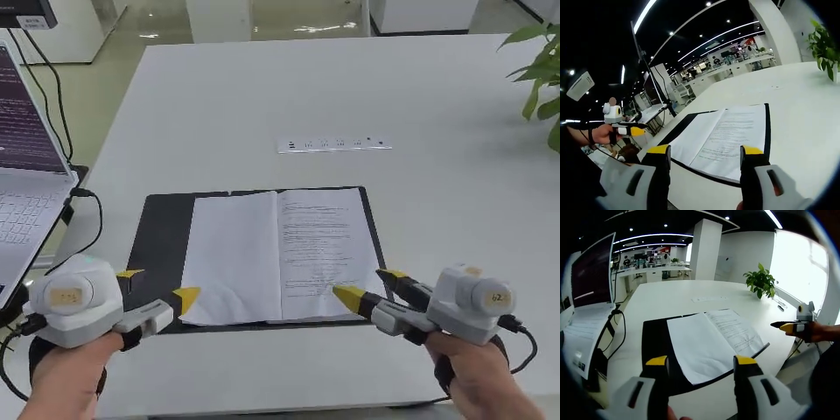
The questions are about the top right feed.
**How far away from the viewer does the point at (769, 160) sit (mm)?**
141 mm

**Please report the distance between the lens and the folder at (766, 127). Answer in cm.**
22.4 cm

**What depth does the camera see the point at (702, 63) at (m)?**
5.441 m

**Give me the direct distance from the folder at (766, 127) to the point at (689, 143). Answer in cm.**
27.6 cm

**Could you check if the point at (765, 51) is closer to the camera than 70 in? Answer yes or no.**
no

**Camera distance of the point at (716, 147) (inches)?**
9.9 in

